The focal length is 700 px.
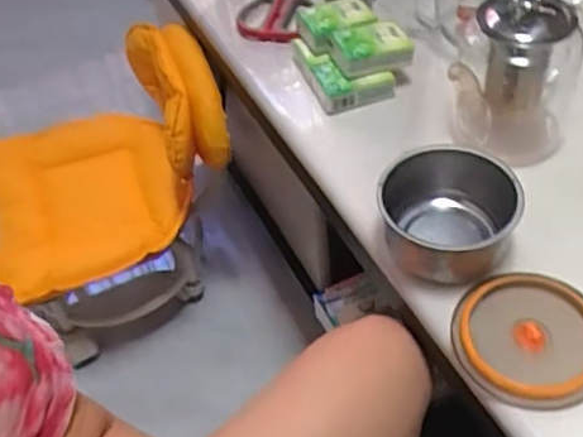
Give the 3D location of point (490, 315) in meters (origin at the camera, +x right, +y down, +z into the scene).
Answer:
(0.152, 0.074, 0.535)

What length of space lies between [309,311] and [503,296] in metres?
0.466

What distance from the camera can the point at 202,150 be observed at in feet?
3.036

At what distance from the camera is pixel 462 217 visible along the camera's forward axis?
616 millimetres

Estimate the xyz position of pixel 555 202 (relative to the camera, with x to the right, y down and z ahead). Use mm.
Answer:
(230, -14, 607)

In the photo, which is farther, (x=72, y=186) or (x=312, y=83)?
(x=72, y=186)

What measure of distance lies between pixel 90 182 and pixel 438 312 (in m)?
0.649

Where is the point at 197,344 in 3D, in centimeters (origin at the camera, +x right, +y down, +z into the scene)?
(-14.2, 19.2, 107.9)

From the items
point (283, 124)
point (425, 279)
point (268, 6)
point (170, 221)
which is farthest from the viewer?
point (170, 221)

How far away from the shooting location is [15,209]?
3.317ft

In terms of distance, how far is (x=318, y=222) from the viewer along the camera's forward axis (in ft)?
3.407

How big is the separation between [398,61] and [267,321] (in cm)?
48.1

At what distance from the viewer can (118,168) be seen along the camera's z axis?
1.038 m

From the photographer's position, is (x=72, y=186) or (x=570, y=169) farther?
(x=72, y=186)

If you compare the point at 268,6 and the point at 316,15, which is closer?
the point at 316,15

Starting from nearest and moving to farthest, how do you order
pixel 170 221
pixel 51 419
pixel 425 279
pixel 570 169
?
pixel 51 419 → pixel 425 279 → pixel 570 169 → pixel 170 221

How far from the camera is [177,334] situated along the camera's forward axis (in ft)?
3.609

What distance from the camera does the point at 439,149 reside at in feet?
1.935

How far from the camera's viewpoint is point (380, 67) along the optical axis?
70.6cm

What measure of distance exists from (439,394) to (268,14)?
0.491 metres

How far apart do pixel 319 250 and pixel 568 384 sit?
1.953ft

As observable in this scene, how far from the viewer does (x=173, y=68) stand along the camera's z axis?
34.76 inches

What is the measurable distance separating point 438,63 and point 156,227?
1.402 ft
